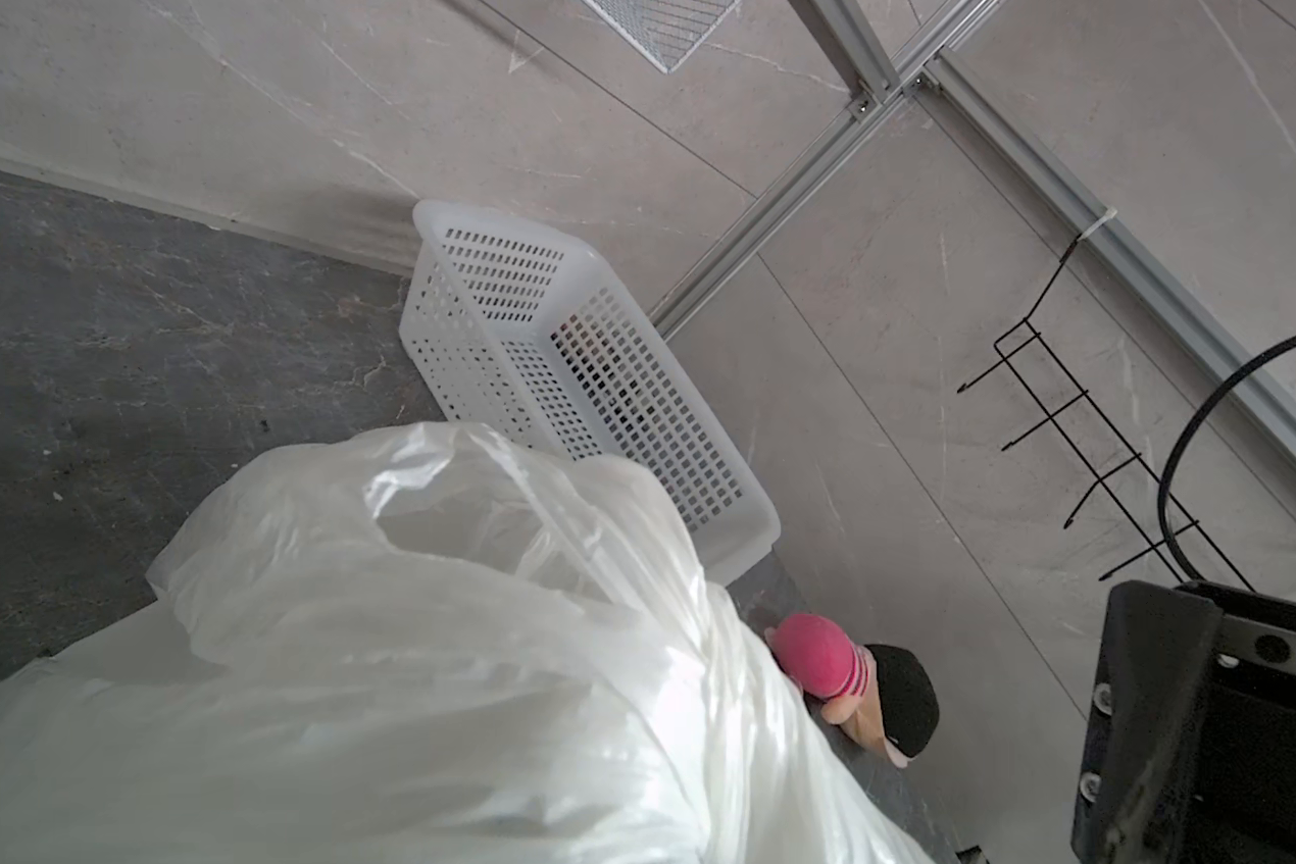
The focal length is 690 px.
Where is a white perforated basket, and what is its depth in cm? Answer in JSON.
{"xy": [540, 354], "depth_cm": 72.3}
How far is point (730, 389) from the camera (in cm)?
97.5
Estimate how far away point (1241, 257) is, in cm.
66.6
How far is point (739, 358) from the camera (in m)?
0.97
